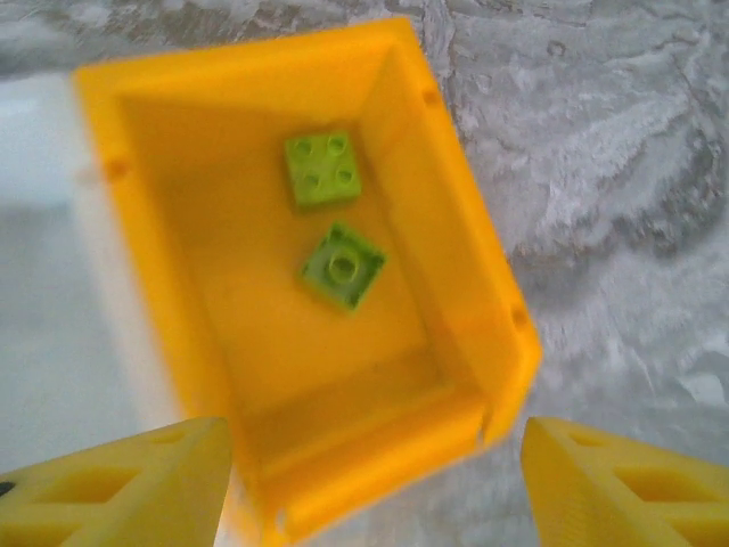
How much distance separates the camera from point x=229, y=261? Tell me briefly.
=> Around 21.2 cm.
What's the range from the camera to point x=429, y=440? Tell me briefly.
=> The depth is 18.2 cm.
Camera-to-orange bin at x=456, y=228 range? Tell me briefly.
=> The camera is 17.2 cm from the orange bin at x=456, y=228.
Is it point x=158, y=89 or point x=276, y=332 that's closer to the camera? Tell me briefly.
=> Pretty sure it's point x=158, y=89.
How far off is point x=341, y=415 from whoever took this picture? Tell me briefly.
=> I'd say 21.5 cm.
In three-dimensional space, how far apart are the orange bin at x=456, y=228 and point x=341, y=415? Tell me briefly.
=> Around 10.7 cm.
